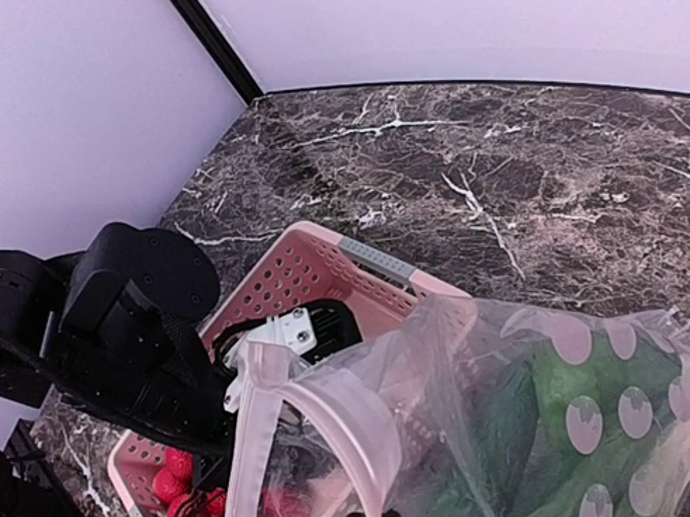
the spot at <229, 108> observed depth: 0.89 meters.
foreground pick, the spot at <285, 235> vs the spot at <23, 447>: The spot at <285, 235>.
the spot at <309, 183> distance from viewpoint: 0.61 meters.
